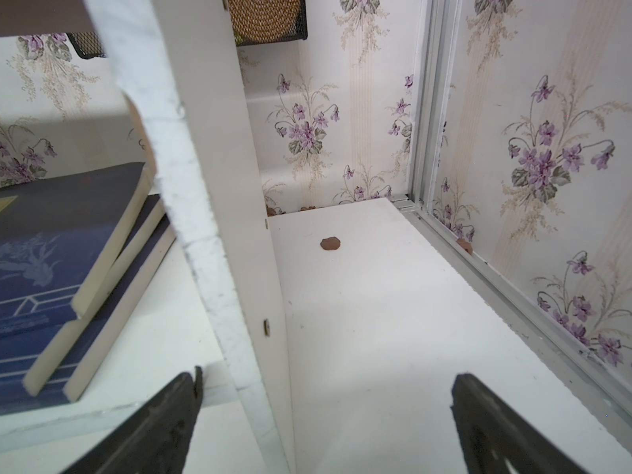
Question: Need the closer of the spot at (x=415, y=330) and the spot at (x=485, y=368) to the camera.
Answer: the spot at (x=485, y=368)

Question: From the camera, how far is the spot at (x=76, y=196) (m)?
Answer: approx. 0.174 meters

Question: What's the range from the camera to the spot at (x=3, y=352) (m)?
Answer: approx. 0.096 meters

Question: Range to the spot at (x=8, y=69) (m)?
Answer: approx. 0.368 meters

